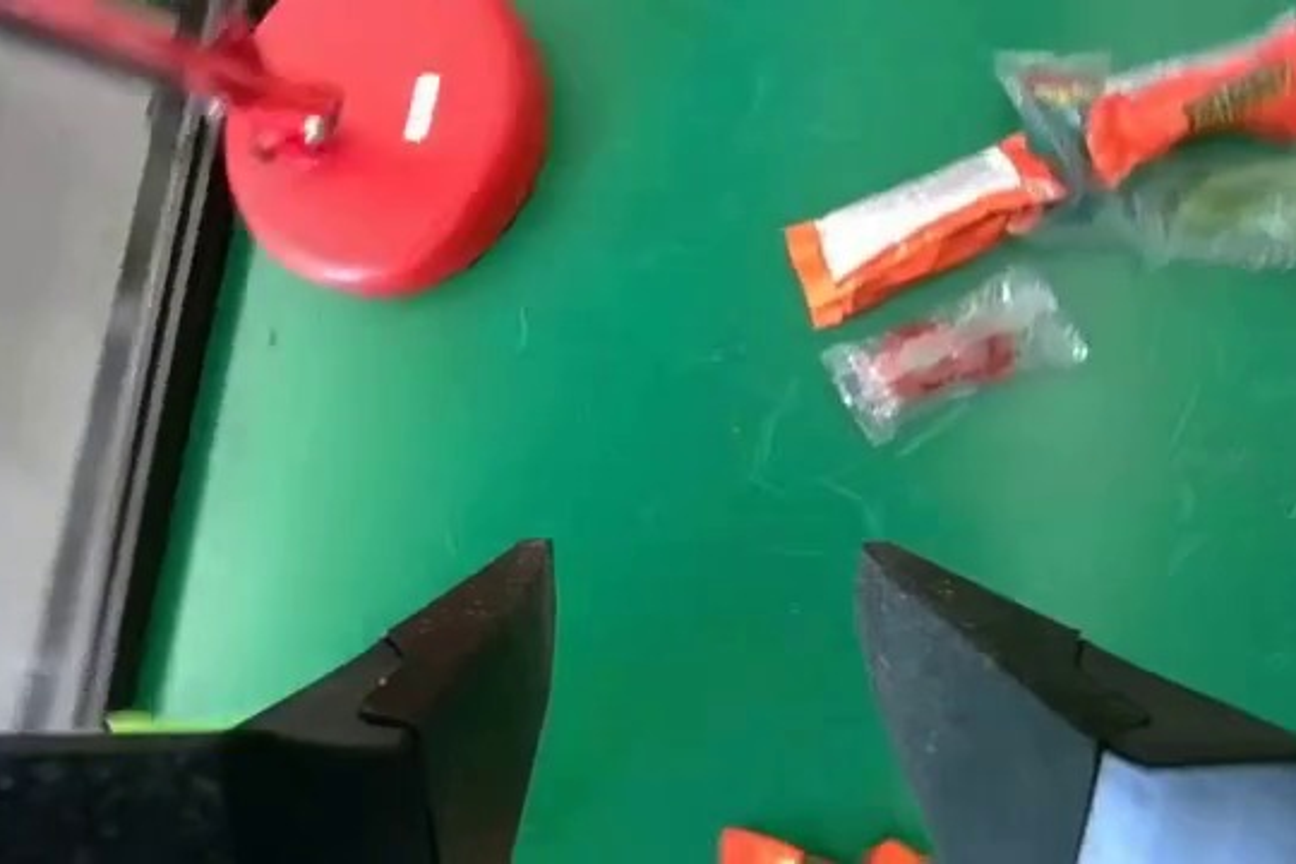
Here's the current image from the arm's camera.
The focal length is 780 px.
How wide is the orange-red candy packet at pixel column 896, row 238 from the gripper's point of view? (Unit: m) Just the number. 0.032
